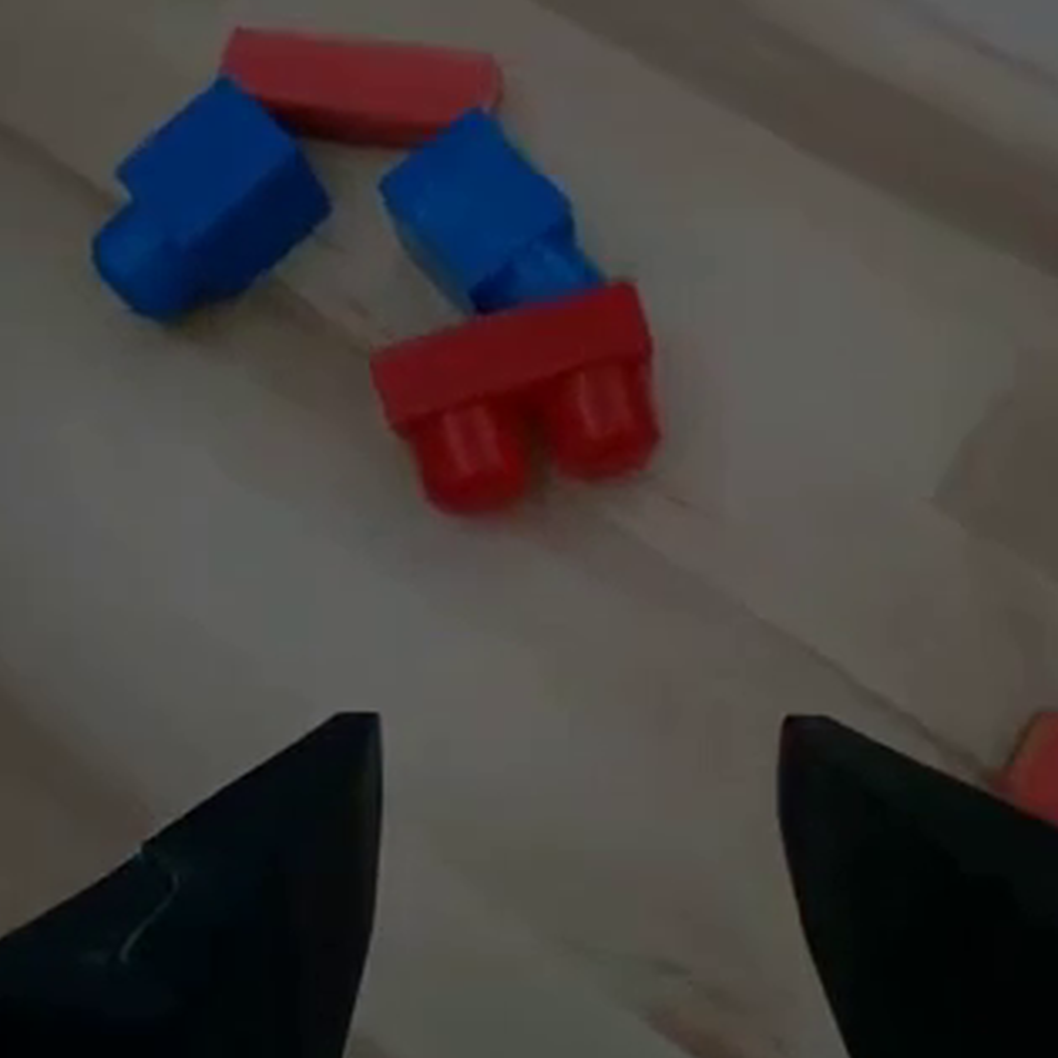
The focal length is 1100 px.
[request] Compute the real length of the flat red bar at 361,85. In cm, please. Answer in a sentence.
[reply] The overall length of the flat red bar at 361,85 works out to 7.4 cm.
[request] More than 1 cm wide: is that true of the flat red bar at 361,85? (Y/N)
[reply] Y
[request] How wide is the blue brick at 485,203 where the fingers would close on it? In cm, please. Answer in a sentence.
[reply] Edge to edge, the blue brick at 485,203 spans 3.7 cm.
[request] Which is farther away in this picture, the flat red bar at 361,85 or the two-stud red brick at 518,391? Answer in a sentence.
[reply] Of the flat red bar at 361,85 and the two-stud red brick at 518,391, the one with the larger depth is the flat red bar.
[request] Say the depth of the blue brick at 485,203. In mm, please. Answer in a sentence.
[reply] The blue brick at 485,203 appears at a camera distance of 260 mm.
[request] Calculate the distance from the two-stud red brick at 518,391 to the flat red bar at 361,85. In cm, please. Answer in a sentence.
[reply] distance from the two-stud red brick at 518,391 to the flat red bar at 361,85 is roughly 10.5 cm
